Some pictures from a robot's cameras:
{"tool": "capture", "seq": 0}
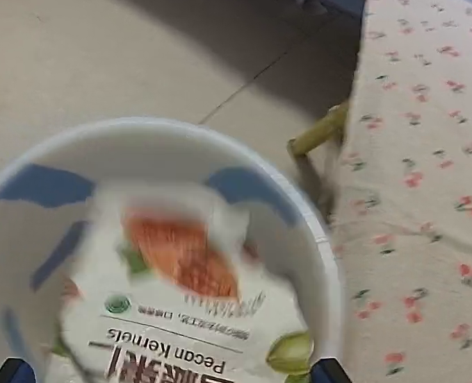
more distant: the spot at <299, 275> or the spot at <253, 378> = the spot at <299, 275>
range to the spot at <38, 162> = 20 cm
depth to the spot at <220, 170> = 22 cm
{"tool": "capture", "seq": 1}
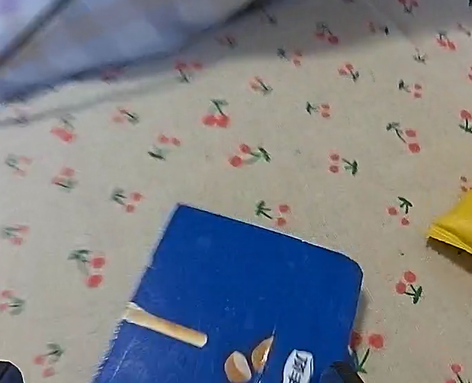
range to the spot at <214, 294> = 13 cm
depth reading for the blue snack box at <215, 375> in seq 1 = 11 cm
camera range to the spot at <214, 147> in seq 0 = 22 cm
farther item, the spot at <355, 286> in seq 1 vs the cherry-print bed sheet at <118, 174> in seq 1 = the cherry-print bed sheet at <118, 174> in seq 1
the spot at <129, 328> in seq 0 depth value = 10 cm
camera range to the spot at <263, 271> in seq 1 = 13 cm
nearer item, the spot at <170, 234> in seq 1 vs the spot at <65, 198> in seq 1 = the spot at <170, 234> in seq 1
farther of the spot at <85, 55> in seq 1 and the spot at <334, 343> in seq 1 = the spot at <85, 55> in seq 1
